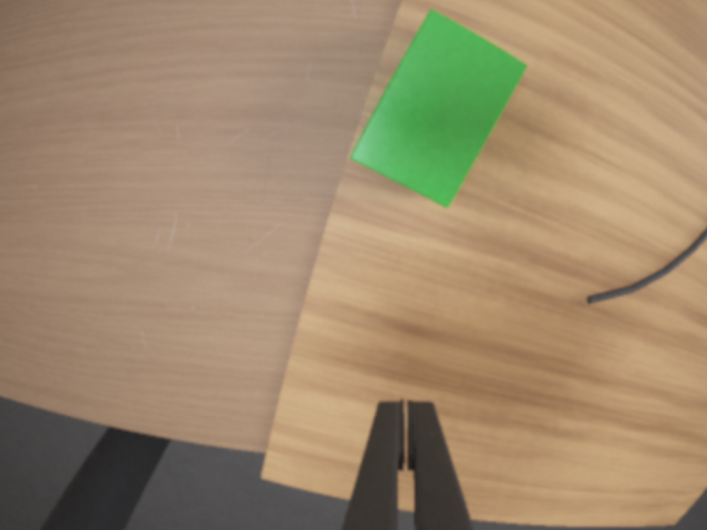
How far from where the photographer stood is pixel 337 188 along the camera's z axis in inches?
6.71

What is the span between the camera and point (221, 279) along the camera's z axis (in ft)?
0.620

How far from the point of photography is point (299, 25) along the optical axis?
152 millimetres

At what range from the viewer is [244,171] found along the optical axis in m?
0.172

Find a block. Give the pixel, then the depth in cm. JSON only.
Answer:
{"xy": [439, 109], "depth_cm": 13.0}

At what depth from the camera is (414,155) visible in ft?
0.445

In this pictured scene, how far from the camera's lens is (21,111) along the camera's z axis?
6.50 inches

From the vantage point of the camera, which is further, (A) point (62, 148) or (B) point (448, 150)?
(A) point (62, 148)

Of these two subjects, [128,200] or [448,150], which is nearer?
[448,150]

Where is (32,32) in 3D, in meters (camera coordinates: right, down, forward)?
(-0.164, -0.117, 0.152)

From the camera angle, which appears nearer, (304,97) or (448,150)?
(448,150)

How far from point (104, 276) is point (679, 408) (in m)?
0.339

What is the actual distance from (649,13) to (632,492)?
0.979 ft

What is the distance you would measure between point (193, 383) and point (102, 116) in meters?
0.140

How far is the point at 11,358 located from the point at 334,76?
0.861ft

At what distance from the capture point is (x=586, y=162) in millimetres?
160

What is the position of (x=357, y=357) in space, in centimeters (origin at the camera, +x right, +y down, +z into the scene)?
(0.1, 4.3, 19.5)

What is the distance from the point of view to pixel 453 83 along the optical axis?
0.127 meters
